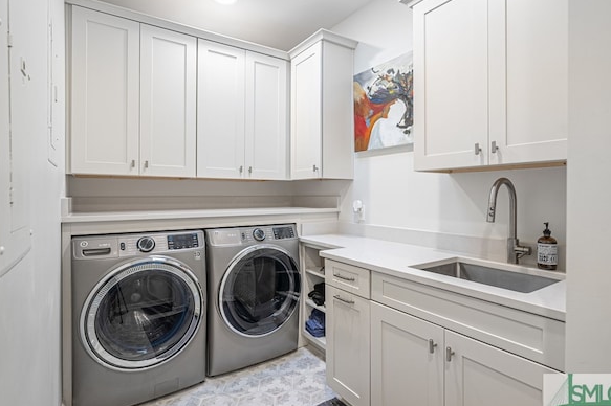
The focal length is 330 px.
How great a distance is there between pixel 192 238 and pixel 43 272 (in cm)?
102

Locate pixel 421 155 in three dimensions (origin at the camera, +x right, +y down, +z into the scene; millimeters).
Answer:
(629, -259, 1742)

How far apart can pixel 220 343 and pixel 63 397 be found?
0.82 m

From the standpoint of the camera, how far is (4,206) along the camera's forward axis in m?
0.55

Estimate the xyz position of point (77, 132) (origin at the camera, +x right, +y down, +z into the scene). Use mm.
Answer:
(-1452, -452, 2121)

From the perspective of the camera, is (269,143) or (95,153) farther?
(269,143)

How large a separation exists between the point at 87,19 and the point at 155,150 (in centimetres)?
90

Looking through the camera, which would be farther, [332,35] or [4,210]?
[332,35]

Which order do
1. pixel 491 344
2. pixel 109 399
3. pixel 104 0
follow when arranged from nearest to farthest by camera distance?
pixel 491 344 → pixel 109 399 → pixel 104 0

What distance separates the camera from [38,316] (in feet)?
3.21

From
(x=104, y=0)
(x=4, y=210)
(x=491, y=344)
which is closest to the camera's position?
(x=4, y=210)

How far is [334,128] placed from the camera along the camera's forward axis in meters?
2.62

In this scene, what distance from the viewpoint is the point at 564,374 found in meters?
0.98

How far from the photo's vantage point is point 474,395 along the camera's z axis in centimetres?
122

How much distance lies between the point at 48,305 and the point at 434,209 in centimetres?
196

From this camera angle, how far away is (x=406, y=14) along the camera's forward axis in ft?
7.17

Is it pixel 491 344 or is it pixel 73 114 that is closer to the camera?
pixel 491 344

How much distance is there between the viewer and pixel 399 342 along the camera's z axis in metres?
1.50

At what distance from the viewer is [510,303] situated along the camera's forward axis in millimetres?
1106

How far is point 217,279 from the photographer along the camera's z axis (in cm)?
214

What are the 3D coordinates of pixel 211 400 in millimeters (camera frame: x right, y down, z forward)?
(-557, 1171, 1991)

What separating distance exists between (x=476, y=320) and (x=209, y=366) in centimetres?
173

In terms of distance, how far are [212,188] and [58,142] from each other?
1.48 m
